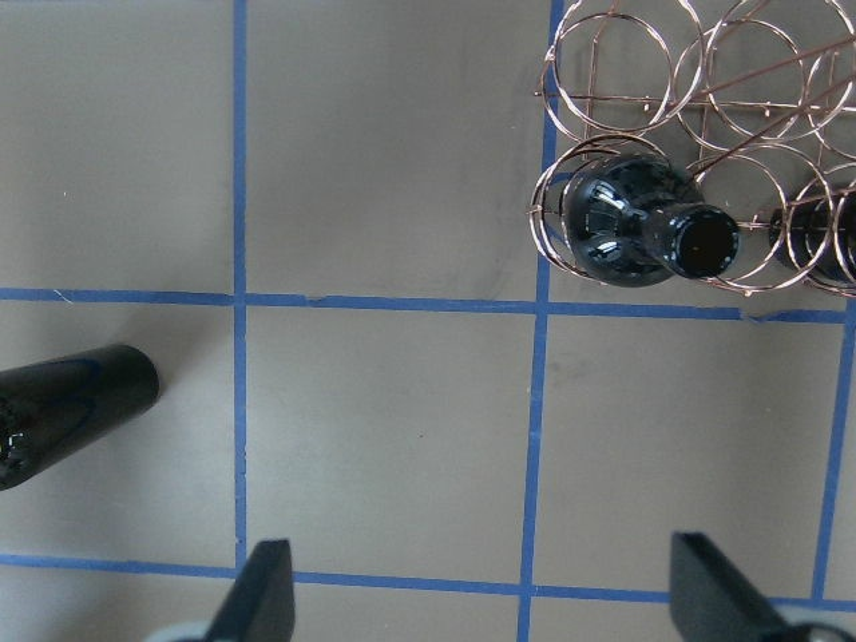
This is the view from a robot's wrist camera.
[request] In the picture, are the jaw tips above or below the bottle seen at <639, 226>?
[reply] below
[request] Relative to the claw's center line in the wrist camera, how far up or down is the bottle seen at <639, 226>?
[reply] 9.0 cm up
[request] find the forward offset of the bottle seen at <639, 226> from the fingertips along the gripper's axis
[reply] 13.1 cm
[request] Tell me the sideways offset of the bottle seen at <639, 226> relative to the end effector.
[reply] 8.3 cm right
